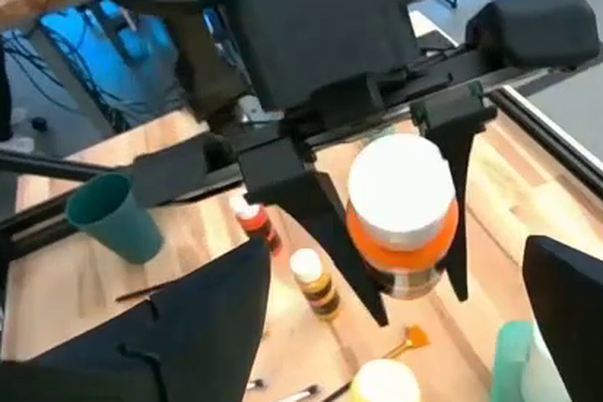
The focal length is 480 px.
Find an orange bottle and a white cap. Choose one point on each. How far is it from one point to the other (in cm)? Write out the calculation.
Orange bottle: pixel (403, 212), depth ≈ 12.0 cm
White cap: pixel (400, 183), depth ≈ 12.3 cm
Gap in the image plane ≈ 0.7 cm
Depth gap = 12.3 - 12.0 = 0.3 cm
Distance = √(gap in the image plane² + depth gap²) = √(0.7² + 0.3²) = 0.8 cm
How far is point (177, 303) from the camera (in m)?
0.072
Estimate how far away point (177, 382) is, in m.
0.062
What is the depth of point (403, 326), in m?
0.506
